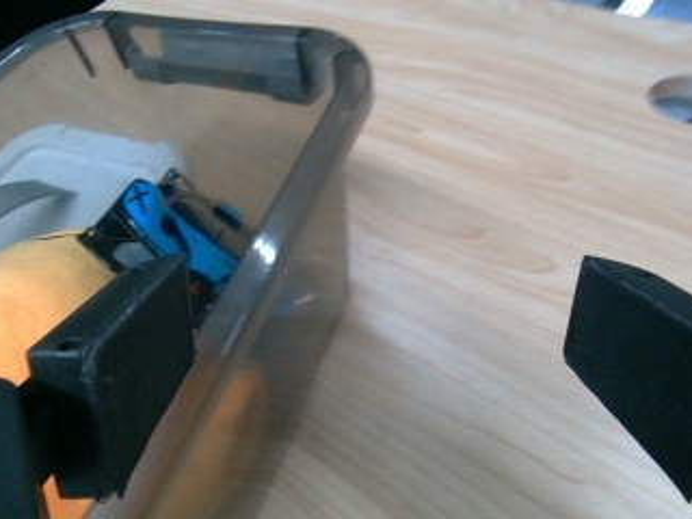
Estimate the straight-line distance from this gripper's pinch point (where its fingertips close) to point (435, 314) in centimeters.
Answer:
13.8

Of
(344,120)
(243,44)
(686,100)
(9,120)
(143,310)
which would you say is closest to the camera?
(143,310)

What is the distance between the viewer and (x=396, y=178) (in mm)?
300

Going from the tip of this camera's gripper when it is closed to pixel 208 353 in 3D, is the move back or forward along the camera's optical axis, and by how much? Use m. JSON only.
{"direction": "back", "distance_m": 0.019}

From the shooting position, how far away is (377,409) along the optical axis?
0.22 metres

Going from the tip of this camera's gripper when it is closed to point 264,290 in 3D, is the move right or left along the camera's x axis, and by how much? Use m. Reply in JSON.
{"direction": "left", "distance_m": 0.025}

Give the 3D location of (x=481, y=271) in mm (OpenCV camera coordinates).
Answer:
(72, 6, 254)

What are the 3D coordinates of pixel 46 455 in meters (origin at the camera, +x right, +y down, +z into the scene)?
(-0.040, 0.026, 0.062)

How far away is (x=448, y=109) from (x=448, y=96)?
0.048 feet

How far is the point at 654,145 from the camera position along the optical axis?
290 millimetres

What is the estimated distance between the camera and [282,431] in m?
0.22

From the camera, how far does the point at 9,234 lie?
27.5 centimetres

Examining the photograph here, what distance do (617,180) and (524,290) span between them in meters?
0.10

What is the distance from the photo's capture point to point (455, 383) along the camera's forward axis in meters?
0.22

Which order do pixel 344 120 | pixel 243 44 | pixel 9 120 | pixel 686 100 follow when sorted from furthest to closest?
pixel 686 100 → pixel 9 120 → pixel 243 44 → pixel 344 120

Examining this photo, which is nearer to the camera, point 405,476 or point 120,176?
point 405,476

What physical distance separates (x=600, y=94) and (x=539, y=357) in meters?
0.20

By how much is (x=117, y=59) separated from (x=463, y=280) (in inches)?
7.80

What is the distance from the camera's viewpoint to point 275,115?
7.76 inches

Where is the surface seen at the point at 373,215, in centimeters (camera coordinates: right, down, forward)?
(1.6, -2.7, 28.6)

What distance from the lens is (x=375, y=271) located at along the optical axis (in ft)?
0.86

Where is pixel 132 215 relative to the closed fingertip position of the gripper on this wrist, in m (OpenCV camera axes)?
(-0.069, -0.020, 0.025)

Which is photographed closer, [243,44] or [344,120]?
[344,120]

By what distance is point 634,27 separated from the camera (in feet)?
1.18

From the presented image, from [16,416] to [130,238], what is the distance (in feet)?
0.29

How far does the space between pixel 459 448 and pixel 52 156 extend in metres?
0.35

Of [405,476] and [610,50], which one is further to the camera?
[610,50]
